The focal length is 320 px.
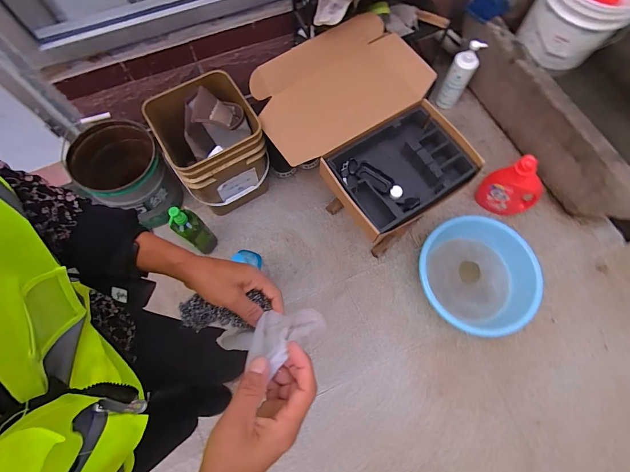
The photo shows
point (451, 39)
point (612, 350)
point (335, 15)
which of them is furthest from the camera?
point (451, 39)

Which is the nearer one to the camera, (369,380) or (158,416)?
(158,416)

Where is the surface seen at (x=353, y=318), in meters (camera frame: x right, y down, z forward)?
(0.129, 0.275, 1.088)

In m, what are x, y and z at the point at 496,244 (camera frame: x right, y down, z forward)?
(0.561, 0.026, 1.004)

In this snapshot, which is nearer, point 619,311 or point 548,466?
point 548,466

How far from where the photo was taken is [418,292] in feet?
3.629

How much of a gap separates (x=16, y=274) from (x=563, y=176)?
1387 mm

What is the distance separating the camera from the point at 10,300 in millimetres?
239

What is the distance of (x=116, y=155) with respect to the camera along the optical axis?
1.123 meters

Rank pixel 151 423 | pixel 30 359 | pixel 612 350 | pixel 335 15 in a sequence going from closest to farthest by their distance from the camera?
pixel 30 359, pixel 151 423, pixel 335 15, pixel 612 350

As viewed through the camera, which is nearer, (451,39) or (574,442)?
(574,442)

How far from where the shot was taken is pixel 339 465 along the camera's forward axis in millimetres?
937

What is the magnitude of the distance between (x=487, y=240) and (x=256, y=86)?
83.6cm

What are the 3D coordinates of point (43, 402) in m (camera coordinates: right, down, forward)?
(-0.188, 0.115, 0.225)

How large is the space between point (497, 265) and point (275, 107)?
0.875 m

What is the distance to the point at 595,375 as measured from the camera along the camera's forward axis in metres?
1.047

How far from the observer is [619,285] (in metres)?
1.145

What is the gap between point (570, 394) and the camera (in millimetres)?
1021

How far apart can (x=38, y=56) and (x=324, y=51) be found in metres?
0.744

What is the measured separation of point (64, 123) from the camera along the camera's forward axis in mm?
1014

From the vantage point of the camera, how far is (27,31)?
2.594ft

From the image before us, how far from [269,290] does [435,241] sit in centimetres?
84.2

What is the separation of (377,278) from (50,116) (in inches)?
44.94
